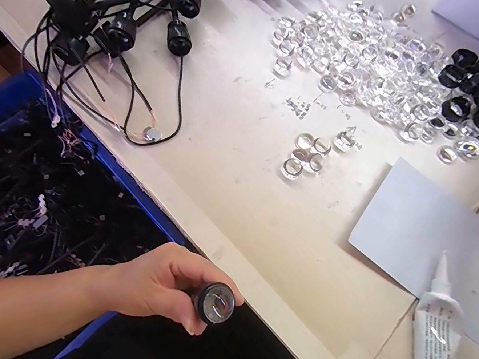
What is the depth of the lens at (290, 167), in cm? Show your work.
Edge pixels: (299, 160), (284, 176)
Real size ≈ 2.4 cm
Size in the image = sqrt((299 - 284)^2 + (176 - 160)^2) = 22 px
Focal length ≈ 260 px
Depth = focal length * real size / size in the image = 260 * 2.4 / 22 = 28.4 cm
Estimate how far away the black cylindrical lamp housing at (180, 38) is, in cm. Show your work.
Edge pixels: (179, 21), (179, 56)
Real size ≈ 4.4 cm
Size in the image = 56 - 21 = 35 px
Depth = focal length * real size / size in the image = 260 * 4.4 / 35 = 32.7 cm
